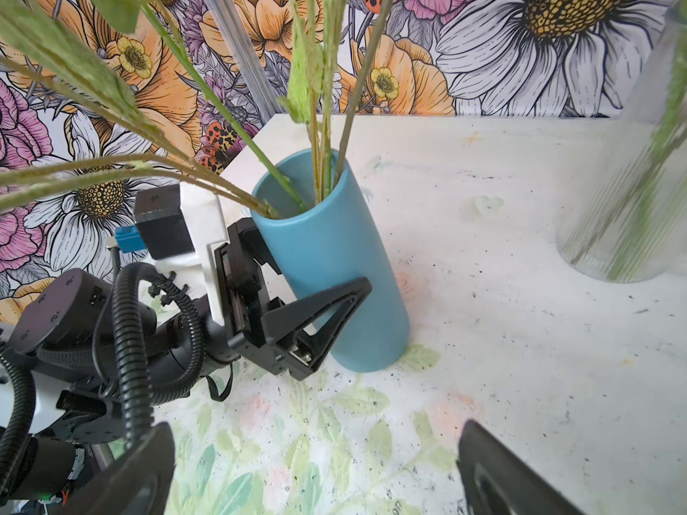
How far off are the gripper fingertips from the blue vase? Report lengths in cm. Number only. 11.6
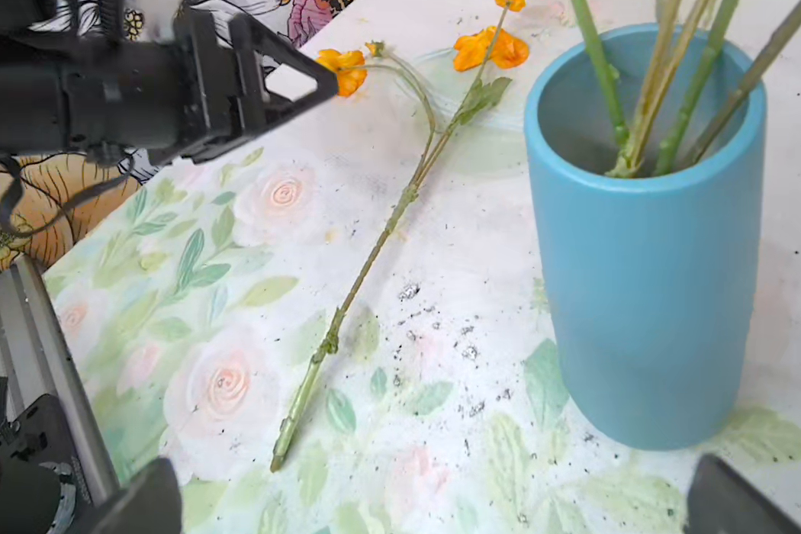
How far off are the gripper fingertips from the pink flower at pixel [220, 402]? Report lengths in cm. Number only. 36.4
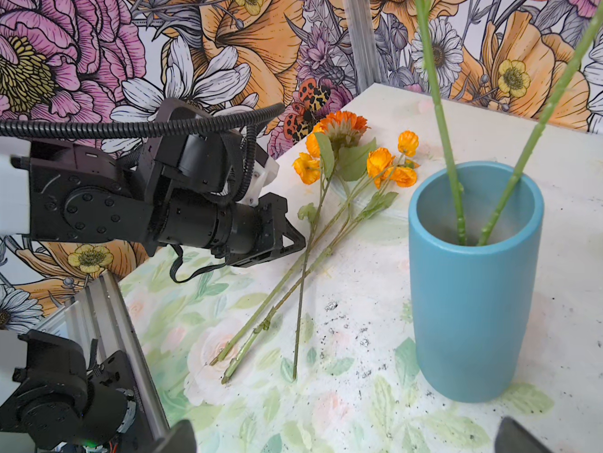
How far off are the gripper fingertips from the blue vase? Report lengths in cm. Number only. 11.2
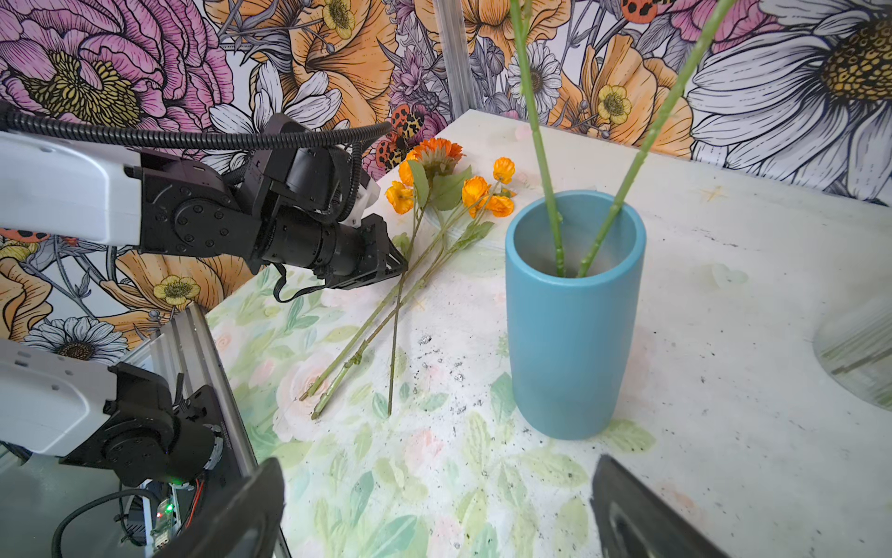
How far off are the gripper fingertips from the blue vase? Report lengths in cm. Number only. 11.2
